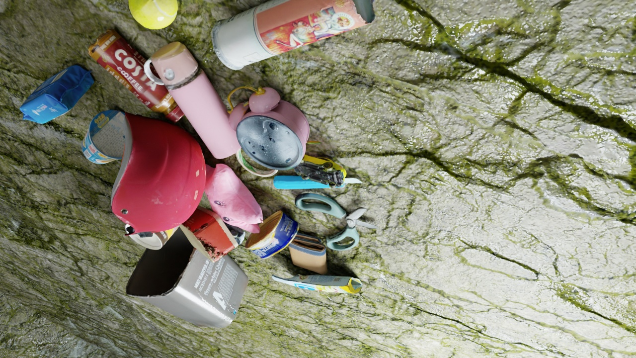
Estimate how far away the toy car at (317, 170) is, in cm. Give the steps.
Edge pixels: (294, 168), (343, 182)
Real size: about 9.0 cm
Size in the image = sqrt((343 - 294)^2 + (182 - 168)^2) = 51 px
Focal length: about 460 px
Depth = focal length * real size / size in the image = 460 * 9.0 / 51 = 81.2 cm
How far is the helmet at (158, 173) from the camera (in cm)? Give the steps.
Edge pixels: (158, 119), (158, 232)
Real size: about 20.6 cm
Size in the image = 232 - 119 = 113 px
Depth = focal length * real size / size in the image = 460 * 20.6 / 113 = 83.9 cm
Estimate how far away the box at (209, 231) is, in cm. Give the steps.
Edge pixels: (194, 211), (225, 254)
Real size: about 11.3 cm
Size in the image = sqrt((225 - 194)^2 + (254 - 211)^2) = 53 px
Depth = focal length * real size / size in the image = 460 * 11.3 / 53 = 98.1 cm
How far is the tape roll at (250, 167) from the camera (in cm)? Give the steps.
Edge pixels: (235, 153), (273, 175)
Real size: about 8.1 cm
Size in the image = sqrt((273 - 235)^2 + (175 - 153)^2) = 44 px
Depth = focal length * real size / size in the image = 460 * 8.1 / 44 = 84.7 cm
